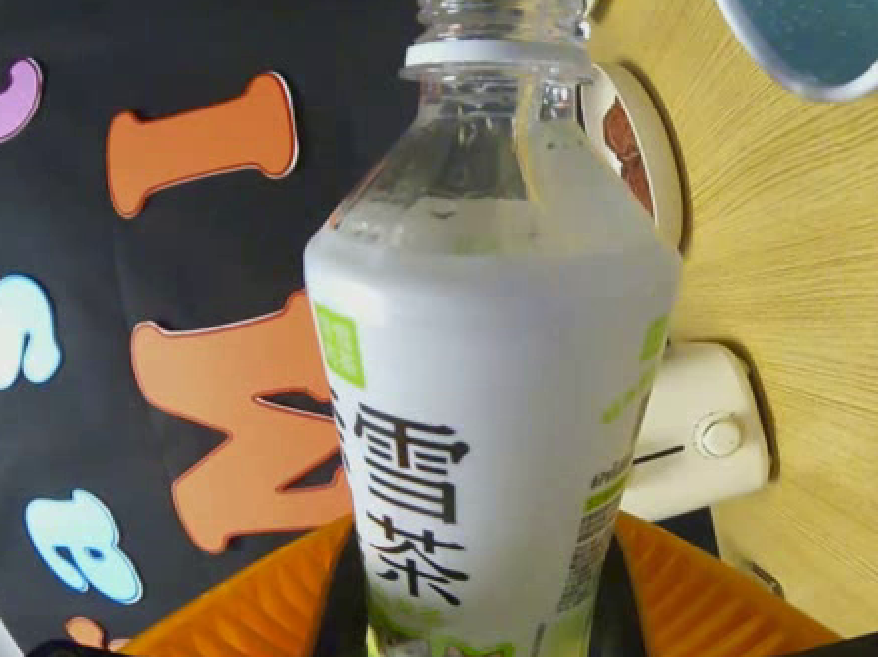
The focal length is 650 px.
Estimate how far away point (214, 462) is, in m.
0.755
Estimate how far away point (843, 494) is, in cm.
33.2
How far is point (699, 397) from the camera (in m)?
0.404
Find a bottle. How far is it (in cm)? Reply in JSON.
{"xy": [486, 259], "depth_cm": 8.2}
